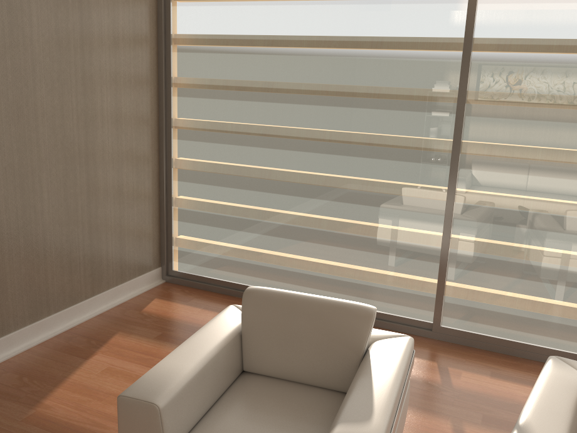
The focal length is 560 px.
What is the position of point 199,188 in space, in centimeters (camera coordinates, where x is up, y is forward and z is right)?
(21, 426, -68)

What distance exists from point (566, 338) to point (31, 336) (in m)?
3.24

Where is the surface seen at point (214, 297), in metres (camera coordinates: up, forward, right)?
(-0.62, 4.26, -0.57)

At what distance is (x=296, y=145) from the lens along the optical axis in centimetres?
386

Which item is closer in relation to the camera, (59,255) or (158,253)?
(59,255)

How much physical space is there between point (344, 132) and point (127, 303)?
1.99m

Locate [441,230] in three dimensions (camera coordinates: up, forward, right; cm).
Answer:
(-9, 355, 98)

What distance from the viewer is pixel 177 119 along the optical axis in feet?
13.8

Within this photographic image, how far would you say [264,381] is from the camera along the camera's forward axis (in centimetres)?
232

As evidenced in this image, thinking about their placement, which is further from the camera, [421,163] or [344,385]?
[421,163]

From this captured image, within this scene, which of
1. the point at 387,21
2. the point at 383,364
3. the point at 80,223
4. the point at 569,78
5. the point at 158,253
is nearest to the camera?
the point at 383,364

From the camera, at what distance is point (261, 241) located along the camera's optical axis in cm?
413

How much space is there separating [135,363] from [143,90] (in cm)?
195

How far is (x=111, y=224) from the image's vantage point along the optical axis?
395cm

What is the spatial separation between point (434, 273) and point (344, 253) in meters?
0.63

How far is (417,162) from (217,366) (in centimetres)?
197

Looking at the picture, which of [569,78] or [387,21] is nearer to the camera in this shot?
[569,78]

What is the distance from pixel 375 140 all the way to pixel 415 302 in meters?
1.11

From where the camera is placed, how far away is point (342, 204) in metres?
3.80

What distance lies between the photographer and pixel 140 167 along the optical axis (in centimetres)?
414

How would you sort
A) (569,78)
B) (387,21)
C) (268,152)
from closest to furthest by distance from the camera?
(569,78) < (387,21) < (268,152)

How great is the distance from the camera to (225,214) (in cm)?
421

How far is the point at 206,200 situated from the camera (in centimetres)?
426
